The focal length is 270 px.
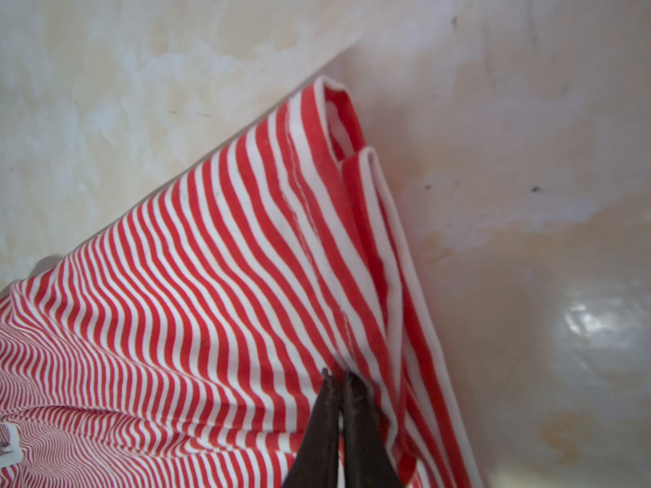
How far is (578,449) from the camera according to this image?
71 millimetres

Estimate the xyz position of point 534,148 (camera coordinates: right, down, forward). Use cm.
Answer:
(4.9, -2.1, 6.1)

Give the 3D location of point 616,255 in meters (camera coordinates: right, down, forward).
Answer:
(0.066, 0.002, 0.058)

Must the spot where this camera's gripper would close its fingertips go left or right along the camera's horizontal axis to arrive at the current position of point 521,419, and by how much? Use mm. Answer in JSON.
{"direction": "right", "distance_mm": 51}

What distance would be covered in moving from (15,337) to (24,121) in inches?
6.39

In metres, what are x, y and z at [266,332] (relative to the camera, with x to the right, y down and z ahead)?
(-0.022, 0.032, 0.108)

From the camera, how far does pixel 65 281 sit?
0.17 m

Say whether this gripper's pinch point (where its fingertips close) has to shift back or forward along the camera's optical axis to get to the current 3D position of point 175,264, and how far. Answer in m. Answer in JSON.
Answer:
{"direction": "forward", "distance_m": 0.025}

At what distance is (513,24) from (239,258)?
0.10m

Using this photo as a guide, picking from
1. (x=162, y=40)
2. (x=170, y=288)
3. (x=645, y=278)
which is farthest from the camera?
(x=170, y=288)

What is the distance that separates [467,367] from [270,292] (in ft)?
0.22

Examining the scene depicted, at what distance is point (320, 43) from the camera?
0.08 metres

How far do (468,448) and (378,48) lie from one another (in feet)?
0.37

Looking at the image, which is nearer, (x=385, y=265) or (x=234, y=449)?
(x=385, y=265)

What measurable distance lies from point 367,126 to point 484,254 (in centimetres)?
4.6

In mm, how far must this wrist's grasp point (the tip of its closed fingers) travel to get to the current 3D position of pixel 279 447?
44

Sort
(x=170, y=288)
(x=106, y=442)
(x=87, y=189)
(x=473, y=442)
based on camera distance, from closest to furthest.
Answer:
(x=473, y=442) → (x=170, y=288) → (x=87, y=189) → (x=106, y=442)

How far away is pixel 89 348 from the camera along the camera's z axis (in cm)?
17.9

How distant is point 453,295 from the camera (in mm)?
77

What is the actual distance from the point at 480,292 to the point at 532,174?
0.03 metres

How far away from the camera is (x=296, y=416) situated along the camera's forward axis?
112mm

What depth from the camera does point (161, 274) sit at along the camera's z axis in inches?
5.00

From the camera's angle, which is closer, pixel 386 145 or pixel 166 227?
pixel 386 145

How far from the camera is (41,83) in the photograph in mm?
153

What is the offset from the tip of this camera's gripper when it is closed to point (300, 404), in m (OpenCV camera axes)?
(-0.014, 0.012, 0.013)

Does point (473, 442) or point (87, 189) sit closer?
point (473, 442)

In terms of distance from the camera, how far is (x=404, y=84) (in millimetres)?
71
